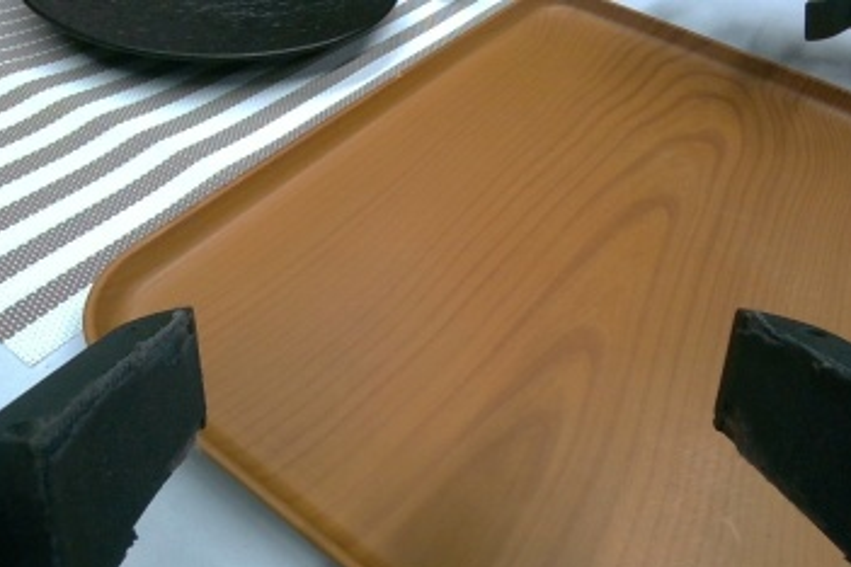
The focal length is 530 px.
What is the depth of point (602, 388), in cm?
17.7
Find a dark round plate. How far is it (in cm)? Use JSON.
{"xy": [168, 30], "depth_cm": 27.6}
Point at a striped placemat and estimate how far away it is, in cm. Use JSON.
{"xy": [66, 139], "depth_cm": 23.0}
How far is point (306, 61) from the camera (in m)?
0.290
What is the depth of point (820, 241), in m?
0.241
